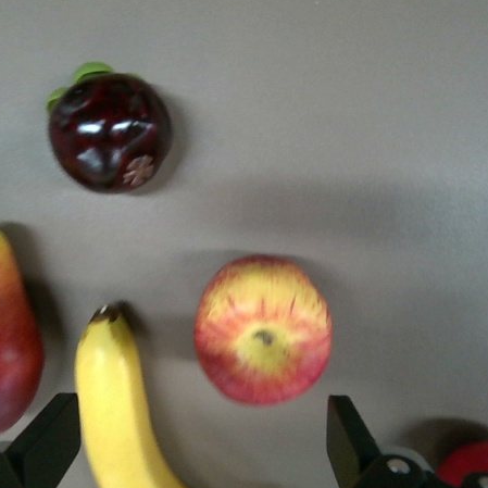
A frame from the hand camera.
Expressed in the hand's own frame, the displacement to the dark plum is 4.5cm to the left, 11.9cm up and 4.1cm forward.
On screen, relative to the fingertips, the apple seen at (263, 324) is higher.
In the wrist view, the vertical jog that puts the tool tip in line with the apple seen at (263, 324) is 2.8cm up.
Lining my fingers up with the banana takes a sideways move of 4.3cm to the left.
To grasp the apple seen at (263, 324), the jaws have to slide right.
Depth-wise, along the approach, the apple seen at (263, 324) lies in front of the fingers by 3.6cm.
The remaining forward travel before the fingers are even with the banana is 7.2cm.
